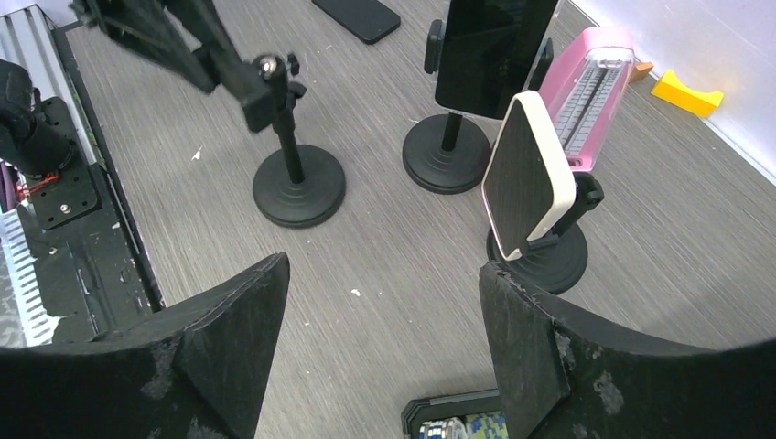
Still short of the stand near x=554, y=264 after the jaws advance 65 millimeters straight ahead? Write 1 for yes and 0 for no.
1
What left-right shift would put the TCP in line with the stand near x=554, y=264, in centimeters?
right 18.4
